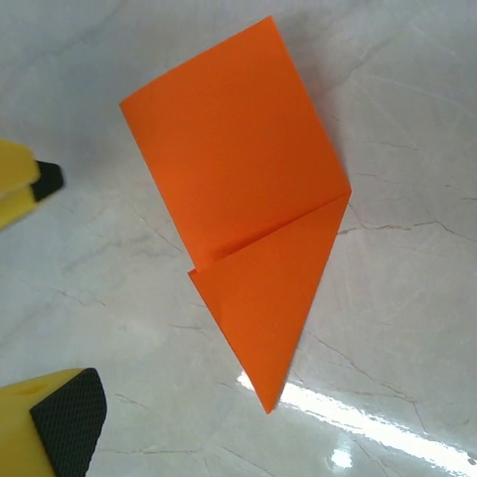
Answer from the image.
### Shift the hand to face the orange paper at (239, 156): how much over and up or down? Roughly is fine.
Left by 27 millimetres, then up by 22 millimetres.

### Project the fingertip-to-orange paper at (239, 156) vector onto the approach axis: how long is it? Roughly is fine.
132 millimetres.

